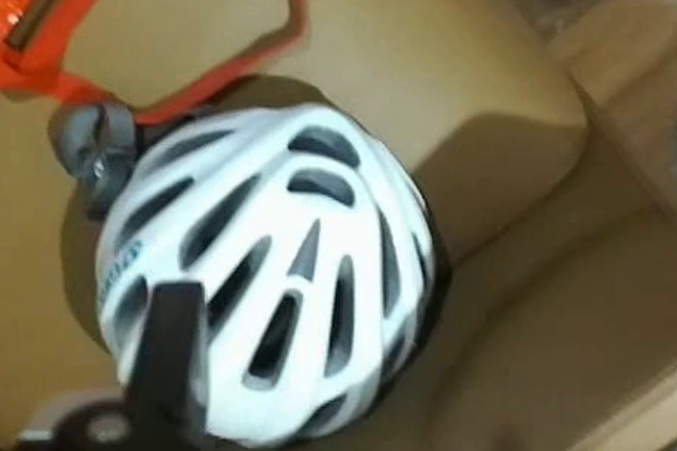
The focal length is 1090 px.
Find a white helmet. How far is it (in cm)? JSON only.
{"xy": [272, 212], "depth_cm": 60.6}
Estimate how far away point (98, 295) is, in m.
0.682
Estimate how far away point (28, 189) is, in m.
0.716
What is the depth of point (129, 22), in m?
0.673
